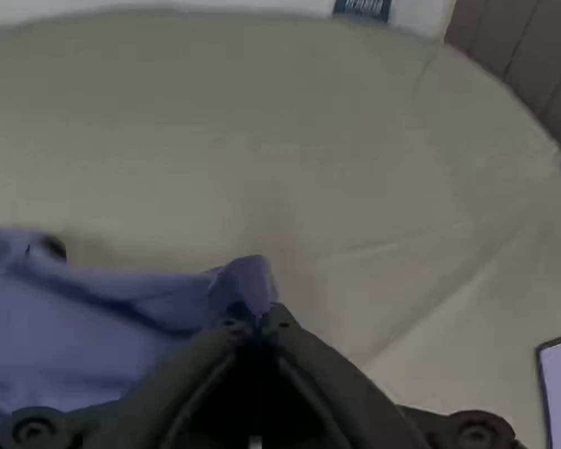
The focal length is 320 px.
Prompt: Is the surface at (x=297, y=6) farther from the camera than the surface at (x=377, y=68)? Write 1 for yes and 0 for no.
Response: 1

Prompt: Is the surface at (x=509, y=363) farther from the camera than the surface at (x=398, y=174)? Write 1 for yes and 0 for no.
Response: 0

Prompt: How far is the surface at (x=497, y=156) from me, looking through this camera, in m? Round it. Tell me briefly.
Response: The surface at (x=497, y=156) is at a depth of 0.42 m.

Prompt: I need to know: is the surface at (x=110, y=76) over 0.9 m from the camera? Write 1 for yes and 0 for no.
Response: 0

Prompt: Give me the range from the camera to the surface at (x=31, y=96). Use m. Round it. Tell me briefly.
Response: From the viewpoint of this photo, the surface at (x=31, y=96) is 0.39 m away.

